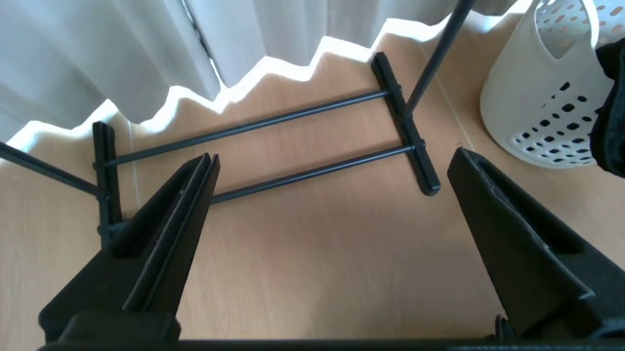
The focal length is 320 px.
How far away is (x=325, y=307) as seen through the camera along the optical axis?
2.239 feet

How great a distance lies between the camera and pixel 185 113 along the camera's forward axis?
0.852m

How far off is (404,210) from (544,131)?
322 millimetres

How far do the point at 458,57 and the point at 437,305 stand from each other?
66.3 cm

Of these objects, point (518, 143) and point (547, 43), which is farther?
point (518, 143)

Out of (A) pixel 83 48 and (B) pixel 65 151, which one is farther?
(B) pixel 65 151

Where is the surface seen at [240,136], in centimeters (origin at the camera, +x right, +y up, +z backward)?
(-17.8, 9.6, -82.6)

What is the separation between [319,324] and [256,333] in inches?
5.25

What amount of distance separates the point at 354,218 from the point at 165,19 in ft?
1.846

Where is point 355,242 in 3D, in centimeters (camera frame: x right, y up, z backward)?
(10.3, -15.6, -72.9)

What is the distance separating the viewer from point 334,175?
78.7 cm

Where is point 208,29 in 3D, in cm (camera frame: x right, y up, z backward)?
(-20.8, 29.4, -65.6)

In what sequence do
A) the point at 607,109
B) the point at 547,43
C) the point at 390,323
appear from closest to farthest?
the point at 607,109 < the point at 547,43 < the point at 390,323

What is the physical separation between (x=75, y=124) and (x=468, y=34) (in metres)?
1.095

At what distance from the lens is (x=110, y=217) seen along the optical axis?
2.414 ft

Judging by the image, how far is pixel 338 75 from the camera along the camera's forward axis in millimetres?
885

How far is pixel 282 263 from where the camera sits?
716 millimetres

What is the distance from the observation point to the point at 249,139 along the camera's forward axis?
0.822 meters

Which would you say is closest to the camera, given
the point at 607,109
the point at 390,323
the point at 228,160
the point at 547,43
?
the point at 607,109

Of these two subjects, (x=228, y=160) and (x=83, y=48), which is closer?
(x=83, y=48)

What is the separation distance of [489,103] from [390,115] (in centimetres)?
23.3

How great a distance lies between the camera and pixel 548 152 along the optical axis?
2.268 feet

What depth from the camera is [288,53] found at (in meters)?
0.825
